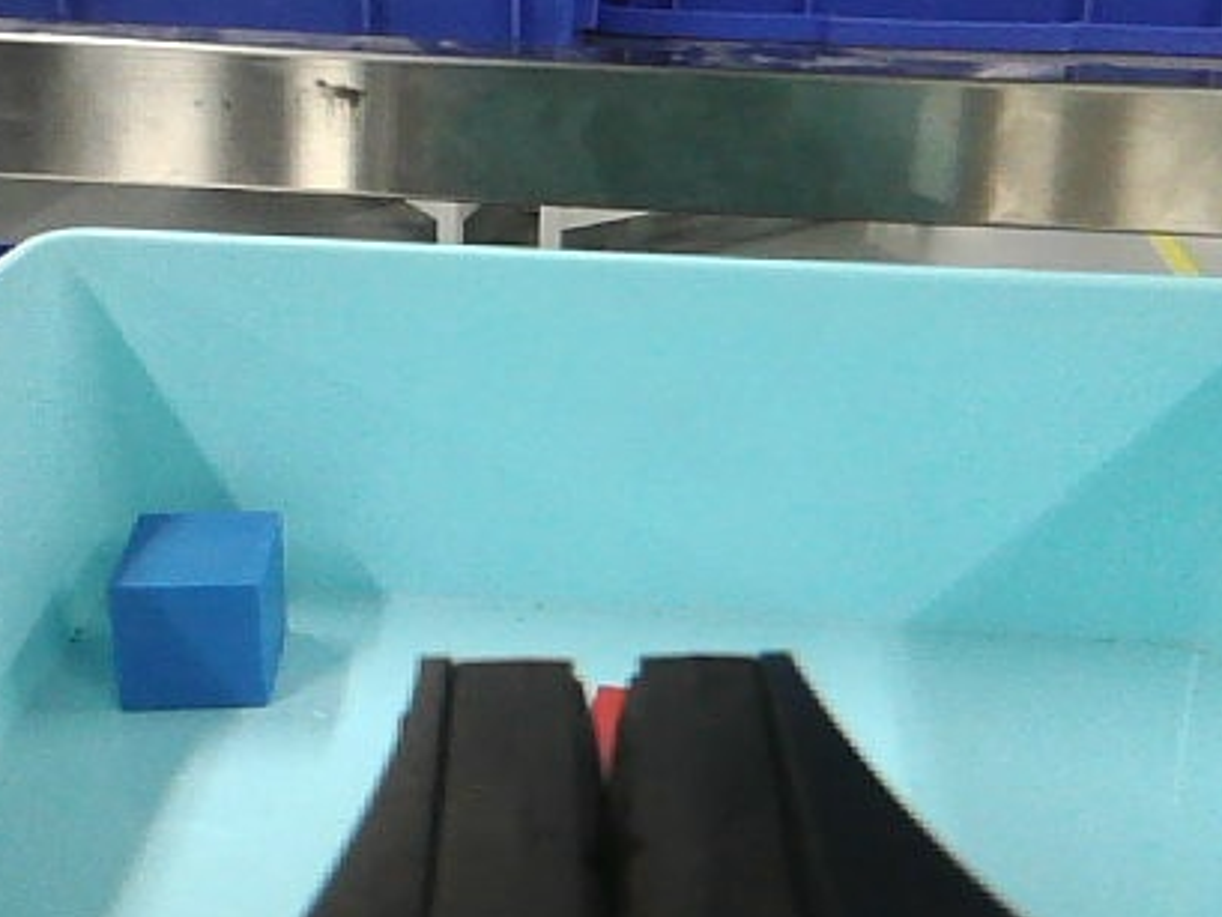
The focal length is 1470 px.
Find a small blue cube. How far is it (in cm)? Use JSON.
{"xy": [198, 610], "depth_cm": 34.1}
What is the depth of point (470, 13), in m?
0.646
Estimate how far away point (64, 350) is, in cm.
37.1
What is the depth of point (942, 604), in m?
0.391
